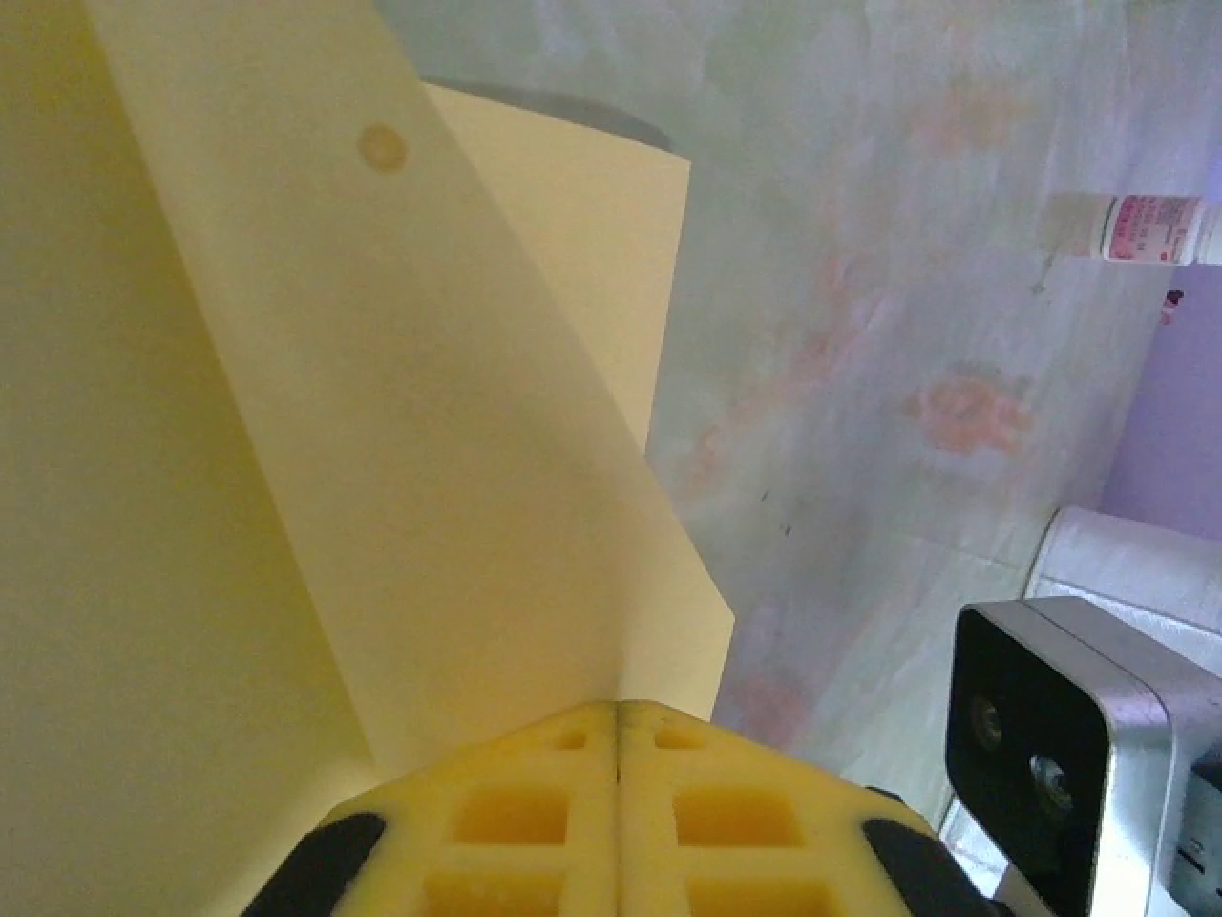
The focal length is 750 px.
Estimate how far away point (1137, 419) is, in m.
0.595
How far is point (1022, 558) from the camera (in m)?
0.389
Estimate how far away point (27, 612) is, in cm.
6.2
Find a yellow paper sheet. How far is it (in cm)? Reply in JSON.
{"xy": [503, 572], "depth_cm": 9.0}
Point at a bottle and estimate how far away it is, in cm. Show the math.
Location: (1138, 228)
Endpoints: (1130, 259), (1132, 195)
Apparent span = √((1132 − 1130)² + (259 − 195)²) = 64 px
True span ≈ 2.8 cm
Distance = focal length × true span ÷ apparent span = 750 × 2.8 ÷ 64 = 32.8 cm
